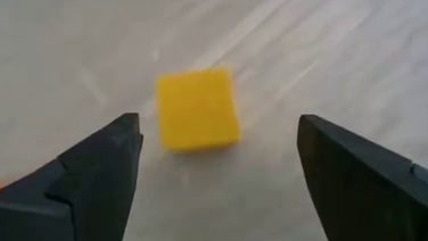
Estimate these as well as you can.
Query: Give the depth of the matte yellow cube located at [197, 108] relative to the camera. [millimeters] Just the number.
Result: 149
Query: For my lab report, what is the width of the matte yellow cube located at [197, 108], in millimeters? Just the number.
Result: 31
